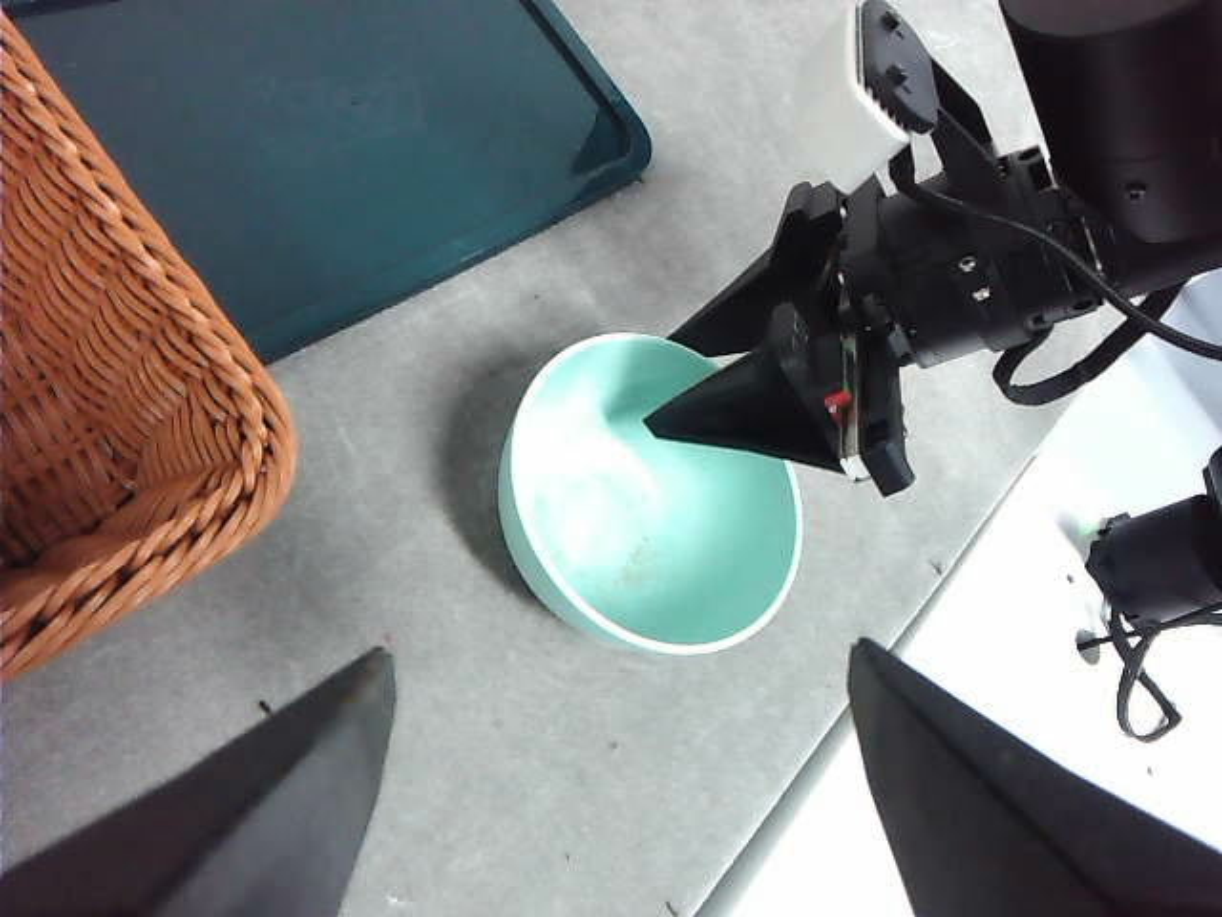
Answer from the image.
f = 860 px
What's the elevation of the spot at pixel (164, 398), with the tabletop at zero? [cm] 4.1
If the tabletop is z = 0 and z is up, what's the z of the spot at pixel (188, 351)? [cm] 5.7
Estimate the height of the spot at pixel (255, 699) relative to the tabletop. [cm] 0.0
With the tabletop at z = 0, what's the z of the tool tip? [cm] 19.0
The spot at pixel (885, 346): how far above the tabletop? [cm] 11.6
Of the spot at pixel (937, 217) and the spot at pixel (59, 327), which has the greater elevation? spot at pixel (937, 217)
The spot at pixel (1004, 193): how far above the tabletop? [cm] 17.2
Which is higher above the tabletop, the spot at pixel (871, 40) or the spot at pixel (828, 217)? spot at pixel (871, 40)
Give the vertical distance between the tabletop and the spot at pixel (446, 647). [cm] 0.0
